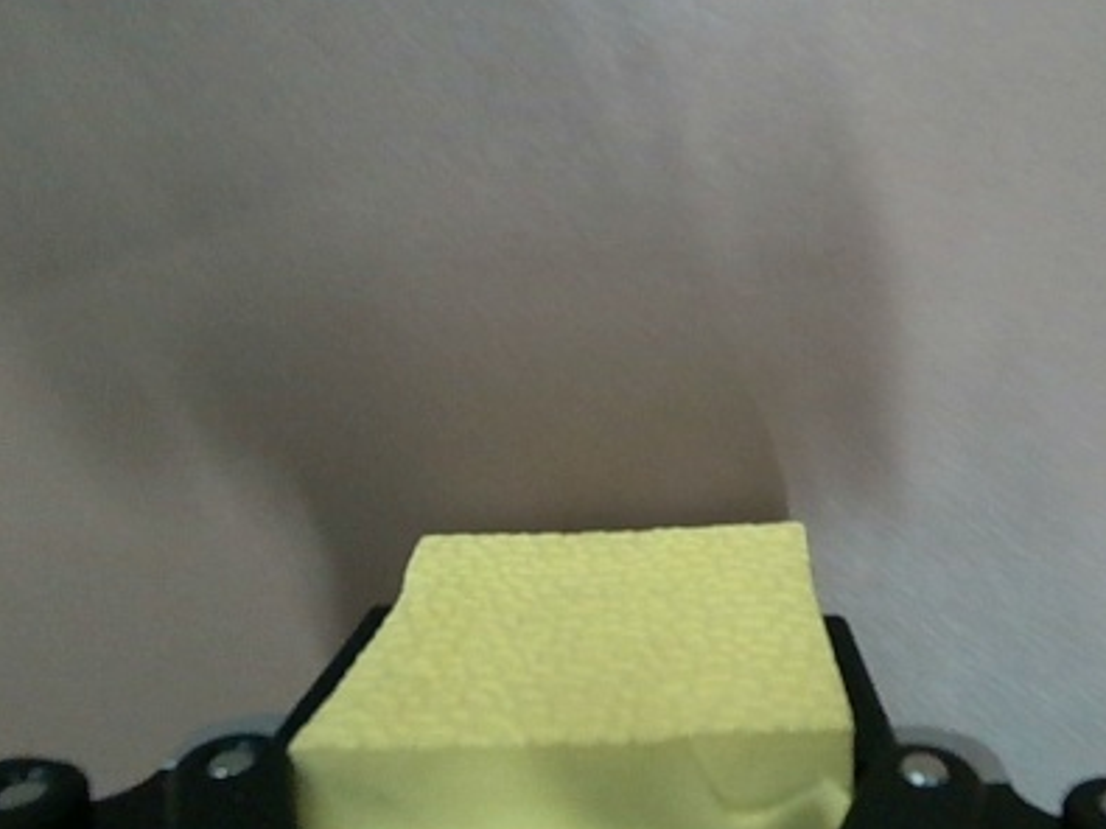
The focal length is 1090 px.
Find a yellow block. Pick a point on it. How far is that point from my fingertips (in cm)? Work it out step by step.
Where the fingertips would meet: pixel (607, 699), depth: about 16.4 cm
Yellow block: pixel (583, 746), depth: about 10.6 cm
Ahead = object depth - fingertip depth = 10.6 - 16.4 = -5.8 cm
Right of the fingertips: about 0.1 cm
Down from the fingertips: about -1.7 cm
Straight-line distance = sqrt(ahead^2 + right^2 + down^2) = sqrt((-5.8)^2 + 0.1^2 + (-1.7)^2) = 6.0 cm
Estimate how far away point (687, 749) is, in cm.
10.7
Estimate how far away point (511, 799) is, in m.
0.107
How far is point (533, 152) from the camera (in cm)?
16.7
